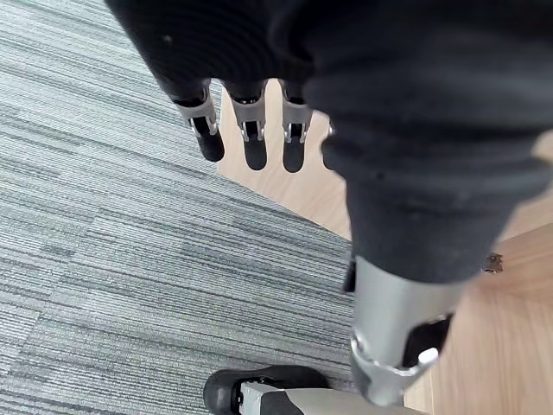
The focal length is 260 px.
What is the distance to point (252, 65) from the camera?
0.212ft

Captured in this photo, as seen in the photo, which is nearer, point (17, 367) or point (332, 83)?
point (332, 83)

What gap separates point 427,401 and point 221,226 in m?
0.464

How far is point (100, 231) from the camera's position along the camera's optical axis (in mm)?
457

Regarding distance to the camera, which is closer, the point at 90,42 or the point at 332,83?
the point at 332,83

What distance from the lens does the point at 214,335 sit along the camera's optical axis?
1.424ft

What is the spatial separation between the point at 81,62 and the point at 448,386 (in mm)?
992

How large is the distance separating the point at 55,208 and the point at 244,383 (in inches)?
16.94

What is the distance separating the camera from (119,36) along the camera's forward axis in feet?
2.227

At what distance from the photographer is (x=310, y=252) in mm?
546

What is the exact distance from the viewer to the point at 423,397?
43.4 centimetres

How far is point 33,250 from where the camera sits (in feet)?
1.371

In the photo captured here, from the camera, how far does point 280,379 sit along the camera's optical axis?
1.373 ft

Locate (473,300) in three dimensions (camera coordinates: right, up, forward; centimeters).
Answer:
(35.7, -16.2, 49.9)

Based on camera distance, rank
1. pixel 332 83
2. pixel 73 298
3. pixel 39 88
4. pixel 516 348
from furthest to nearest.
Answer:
pixel 39 88
pixel 516 348
pixel 73 298
pixel 332 83

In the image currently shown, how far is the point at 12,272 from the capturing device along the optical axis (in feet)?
1.305

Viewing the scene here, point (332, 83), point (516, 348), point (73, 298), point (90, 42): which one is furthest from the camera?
point (90, 42)

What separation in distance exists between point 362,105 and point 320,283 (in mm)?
503

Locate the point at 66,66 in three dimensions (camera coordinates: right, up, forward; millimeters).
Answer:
(-497, 340, 594)

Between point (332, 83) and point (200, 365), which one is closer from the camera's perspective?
point (332, 83)

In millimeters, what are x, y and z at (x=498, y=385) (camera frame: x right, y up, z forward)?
(363, -289, 444)

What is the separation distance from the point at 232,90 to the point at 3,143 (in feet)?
2.015

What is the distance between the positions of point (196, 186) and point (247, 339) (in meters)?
0.311
